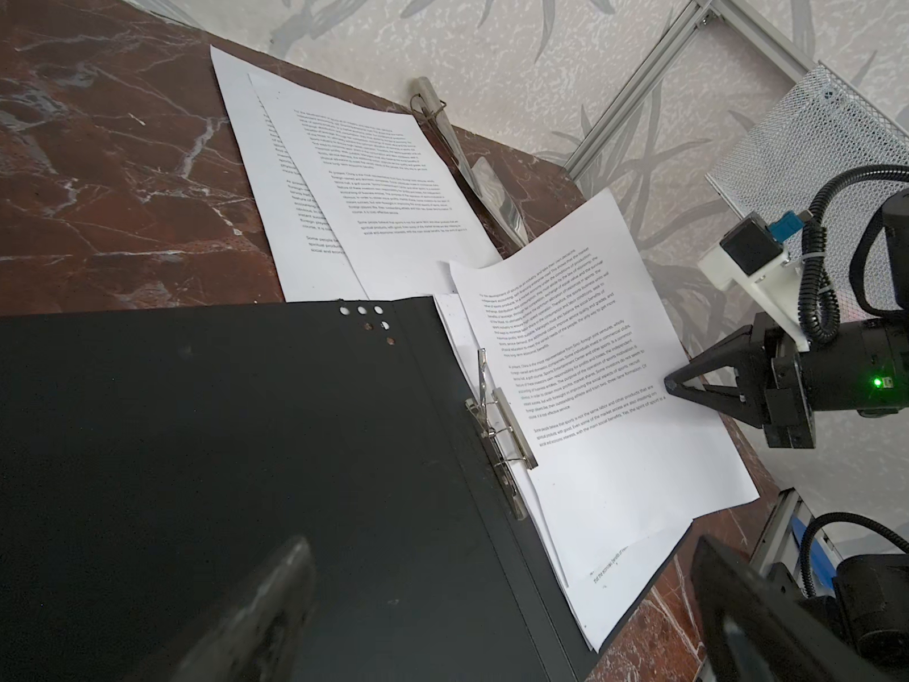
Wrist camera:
Question: If I draw an arrow from the gripper to the black folder, does it point right or left?
a. right b. left
Answer: b. left

Question: Suppose the image is cut in two down the middle and only the right piece is saved. Is the black folder in the saved piece?
a. no b. yes
Answer: a. no

